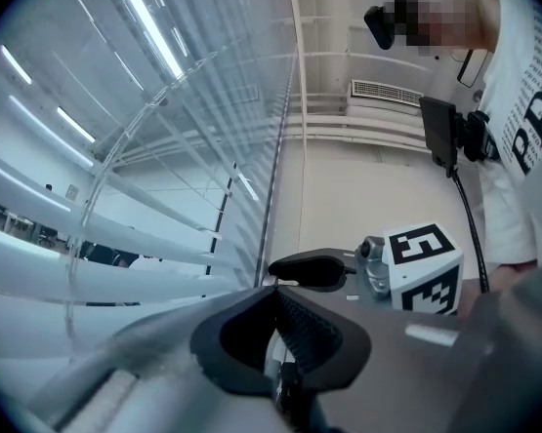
- point x=315, y=152 compared to the slotted vent, nearer: the slotted vent
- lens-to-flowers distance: not visible
